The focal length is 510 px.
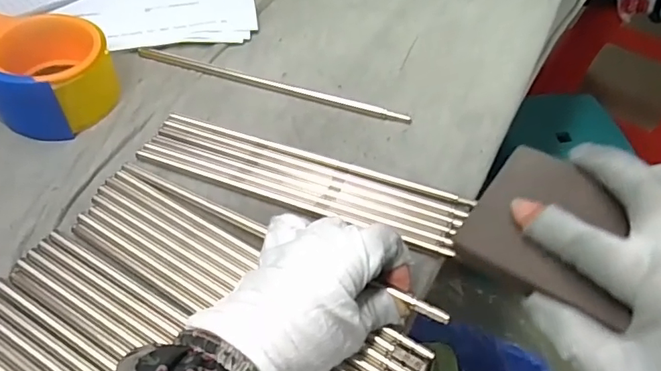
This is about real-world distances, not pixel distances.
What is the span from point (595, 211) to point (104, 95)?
1.111ft

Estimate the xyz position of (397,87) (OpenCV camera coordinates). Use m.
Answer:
(0.054, -0.080, 0.420)

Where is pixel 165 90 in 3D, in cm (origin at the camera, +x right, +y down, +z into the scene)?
(-13.5, -7.9, 40.6)

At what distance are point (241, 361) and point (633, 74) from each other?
161.6 cm

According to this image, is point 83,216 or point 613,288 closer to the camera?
point 613,288

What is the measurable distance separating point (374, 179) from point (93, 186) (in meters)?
0.20

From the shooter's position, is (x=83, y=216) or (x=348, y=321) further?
(x=83, y=216)

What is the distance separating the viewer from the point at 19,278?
0.986 feet

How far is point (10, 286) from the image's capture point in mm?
295

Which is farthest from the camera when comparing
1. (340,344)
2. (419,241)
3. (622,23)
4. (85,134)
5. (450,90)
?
(622,23)

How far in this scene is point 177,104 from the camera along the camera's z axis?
395 millimetres

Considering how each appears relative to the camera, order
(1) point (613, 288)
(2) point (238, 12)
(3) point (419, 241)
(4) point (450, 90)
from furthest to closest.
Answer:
(2) point (238, 12), (4) point (450, 90), (3) point (419, 241), (1) point (613, 288)

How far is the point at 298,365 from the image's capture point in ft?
0.76

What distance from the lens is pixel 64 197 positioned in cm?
33.7

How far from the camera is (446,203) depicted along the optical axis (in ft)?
1.13

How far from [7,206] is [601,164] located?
14.12 inches

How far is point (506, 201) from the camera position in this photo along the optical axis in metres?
0.27

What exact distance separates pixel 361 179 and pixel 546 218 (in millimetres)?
134

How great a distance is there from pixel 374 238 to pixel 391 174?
10.3 cm

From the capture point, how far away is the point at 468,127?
39.2 centimetres

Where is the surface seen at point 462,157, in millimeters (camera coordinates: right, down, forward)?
(95, -21, 376)

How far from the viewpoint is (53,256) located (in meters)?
0.31
